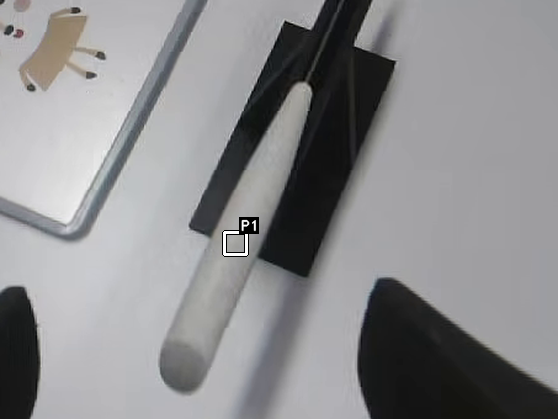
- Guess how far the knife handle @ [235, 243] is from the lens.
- 21.6 cm
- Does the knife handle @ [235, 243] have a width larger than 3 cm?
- no
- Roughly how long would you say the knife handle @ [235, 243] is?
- 12.9 cm
